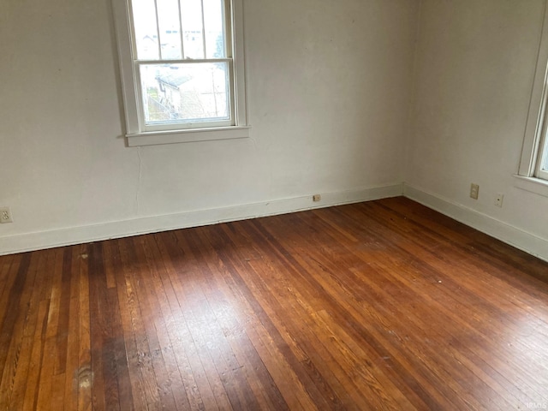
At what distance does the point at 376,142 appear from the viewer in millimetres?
4270

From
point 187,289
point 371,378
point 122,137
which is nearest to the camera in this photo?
point 371,378

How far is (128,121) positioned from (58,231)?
1.03 meters

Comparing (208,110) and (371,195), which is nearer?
(208,110)

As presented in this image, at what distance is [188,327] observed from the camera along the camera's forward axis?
7.82 ft

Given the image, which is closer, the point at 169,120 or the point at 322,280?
the point at 322,280

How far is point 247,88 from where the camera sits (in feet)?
11.8

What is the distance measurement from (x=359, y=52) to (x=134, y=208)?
2.44m

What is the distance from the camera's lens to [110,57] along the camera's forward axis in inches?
123

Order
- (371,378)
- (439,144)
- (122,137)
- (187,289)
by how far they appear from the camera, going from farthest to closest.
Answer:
(439,144) > (122,137) > (187,289) > (371,378)

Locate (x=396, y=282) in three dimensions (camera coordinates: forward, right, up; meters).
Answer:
(2.85, 0.82, -0.51)

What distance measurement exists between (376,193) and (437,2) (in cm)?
183

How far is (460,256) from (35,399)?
9.26 ft

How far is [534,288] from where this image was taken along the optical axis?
273 centimetres

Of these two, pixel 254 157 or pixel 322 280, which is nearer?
pixel 322 280

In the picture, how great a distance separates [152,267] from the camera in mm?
3062

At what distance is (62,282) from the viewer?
2.87m

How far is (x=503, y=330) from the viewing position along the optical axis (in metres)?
2.33

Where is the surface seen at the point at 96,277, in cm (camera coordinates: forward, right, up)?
(292, -122, -50)

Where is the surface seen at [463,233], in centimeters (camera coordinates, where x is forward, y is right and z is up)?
(358, 160, -23)

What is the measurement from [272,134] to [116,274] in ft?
5.86

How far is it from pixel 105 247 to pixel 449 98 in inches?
126

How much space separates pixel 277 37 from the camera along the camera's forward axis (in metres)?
3.56
